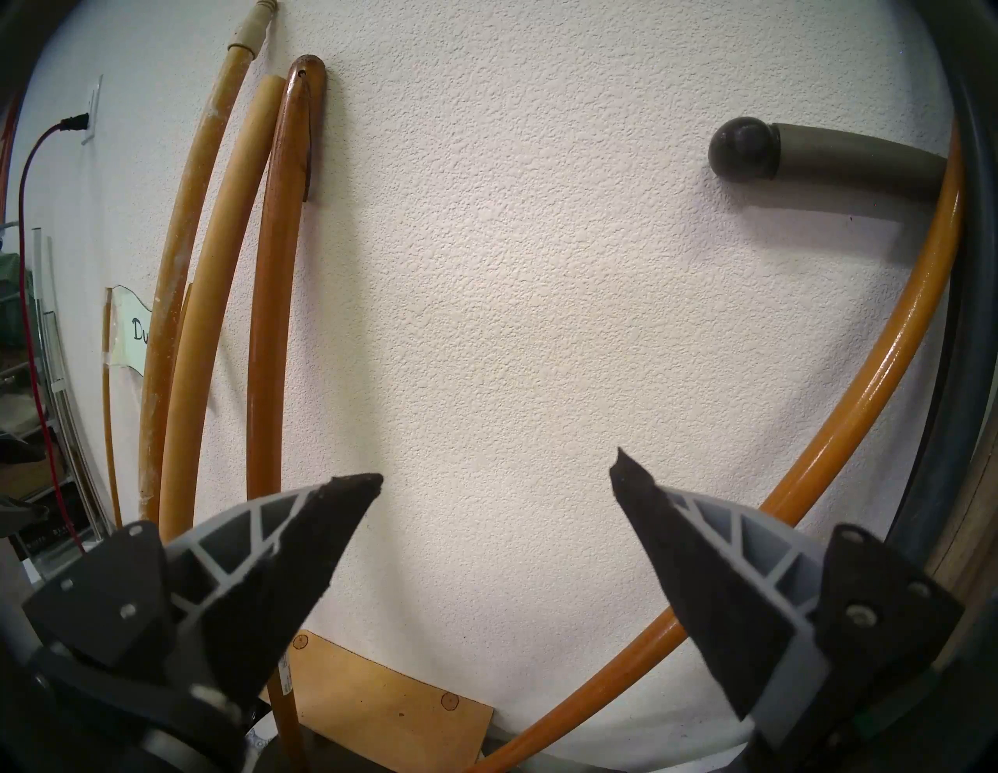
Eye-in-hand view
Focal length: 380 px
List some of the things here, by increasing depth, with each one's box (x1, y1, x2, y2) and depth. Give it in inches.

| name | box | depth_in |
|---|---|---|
| light wooden stick | [138, 0, 276, 522] | 10.2 |
| light wooden stick | [159, 76, 285, 544] | 11.3 |
| light wooden stick | [247, 56, 326, 771] | 11.6 |
| wooden board | [288, 630, 493, 773] | 19.0 |
| paper sign | [109, 286, 151, 375] | 19.1 |

